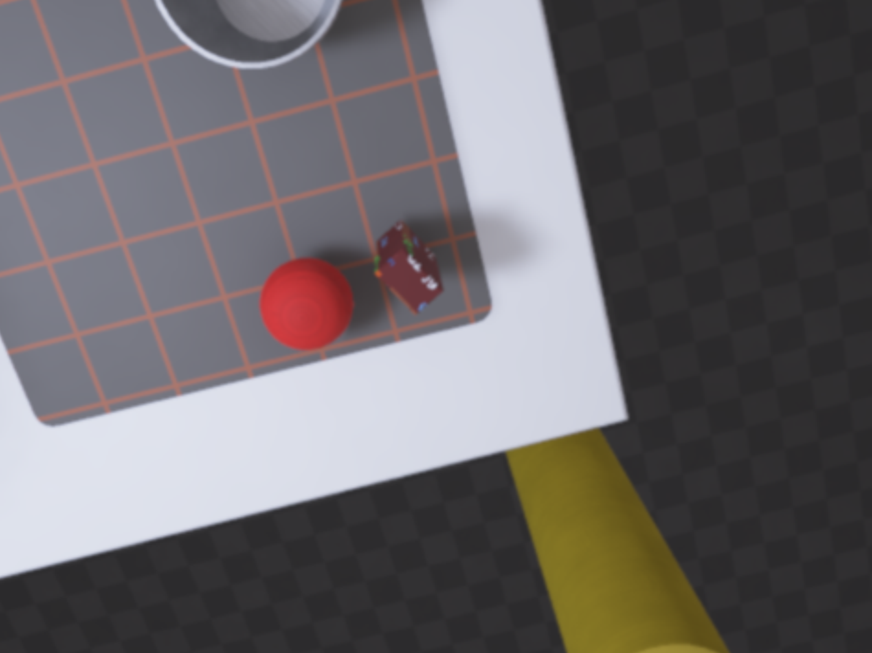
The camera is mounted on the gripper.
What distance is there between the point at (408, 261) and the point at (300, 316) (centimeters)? Approximately 6 cm
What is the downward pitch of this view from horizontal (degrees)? Approximately 71 degrees
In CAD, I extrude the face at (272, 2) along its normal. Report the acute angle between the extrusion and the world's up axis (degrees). Approximately 0 degrees
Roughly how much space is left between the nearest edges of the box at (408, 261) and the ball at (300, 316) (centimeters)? Approximately 2 cm
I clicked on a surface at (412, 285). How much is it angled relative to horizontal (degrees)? Approximately 0 degrees
